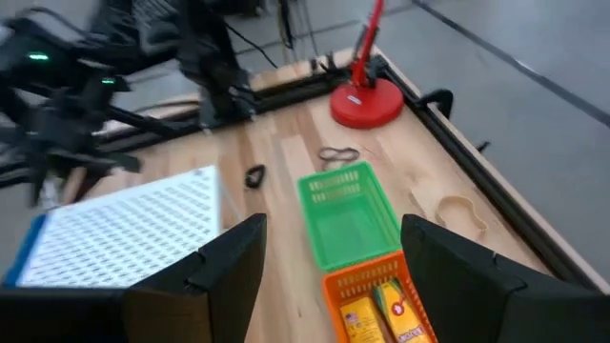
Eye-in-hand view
Question: Closer to the TCP: the orange tray at (350, 282) or the green tray at (350, 217)?
Answer: The orange tray.

